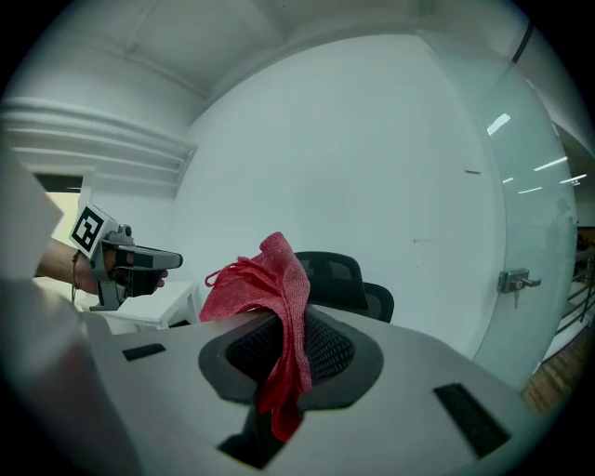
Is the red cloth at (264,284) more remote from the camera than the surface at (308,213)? No.
